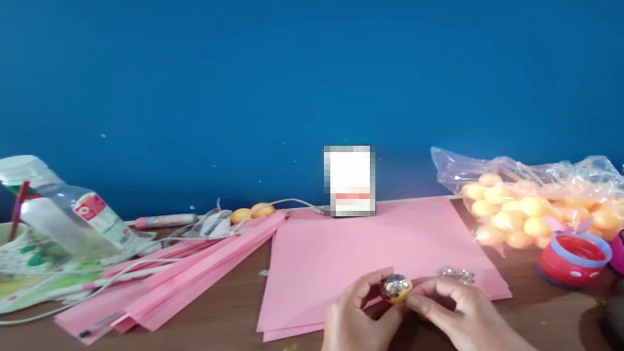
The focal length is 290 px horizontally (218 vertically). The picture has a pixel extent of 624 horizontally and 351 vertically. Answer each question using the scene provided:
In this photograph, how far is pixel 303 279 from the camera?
0.401m

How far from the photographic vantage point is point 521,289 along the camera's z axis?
326 millimetres

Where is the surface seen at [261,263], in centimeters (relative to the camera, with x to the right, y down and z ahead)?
(-6.7, 16.8, 45.7)

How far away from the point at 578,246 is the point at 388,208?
0.972 ft

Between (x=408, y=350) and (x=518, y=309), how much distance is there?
0.146 metres

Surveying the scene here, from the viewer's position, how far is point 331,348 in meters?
0.277

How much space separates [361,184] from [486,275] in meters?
0.257

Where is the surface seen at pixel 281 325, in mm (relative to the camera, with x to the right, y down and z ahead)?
(-29, 222, 353)

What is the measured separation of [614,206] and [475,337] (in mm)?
343

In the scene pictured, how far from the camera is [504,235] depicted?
0.373 meters

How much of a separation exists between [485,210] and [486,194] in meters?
0.038

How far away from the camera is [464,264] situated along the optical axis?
1.228 ft

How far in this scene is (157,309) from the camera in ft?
1.277

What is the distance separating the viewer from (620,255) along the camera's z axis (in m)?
0.295

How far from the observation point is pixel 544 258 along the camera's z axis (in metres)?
0.327

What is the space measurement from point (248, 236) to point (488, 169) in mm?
393

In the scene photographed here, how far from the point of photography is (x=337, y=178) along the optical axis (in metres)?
0.471

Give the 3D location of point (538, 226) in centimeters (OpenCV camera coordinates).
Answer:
(32.2, 10.0, 35.6)
